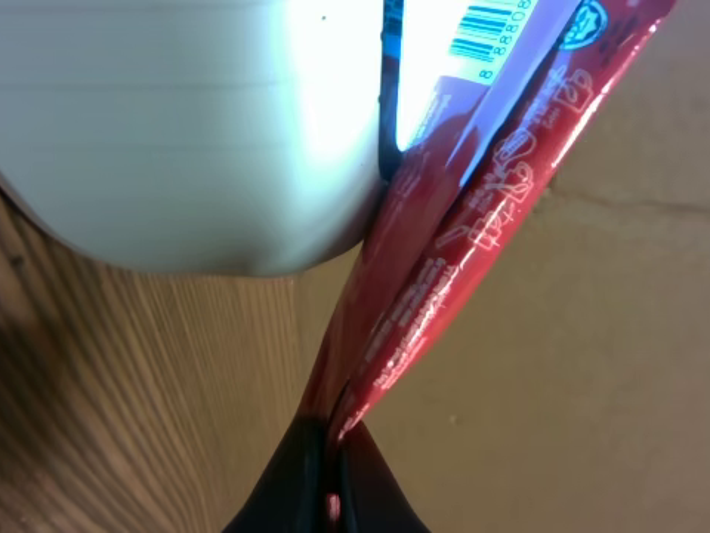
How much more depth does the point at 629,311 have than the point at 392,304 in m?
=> 0.175
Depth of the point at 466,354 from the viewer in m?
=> 0.301
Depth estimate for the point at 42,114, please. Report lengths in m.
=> 0.063
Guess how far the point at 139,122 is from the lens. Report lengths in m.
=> 0.061
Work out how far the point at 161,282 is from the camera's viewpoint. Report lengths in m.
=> 0.134
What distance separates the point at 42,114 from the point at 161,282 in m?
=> 0.076
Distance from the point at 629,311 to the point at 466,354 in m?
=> 0.093
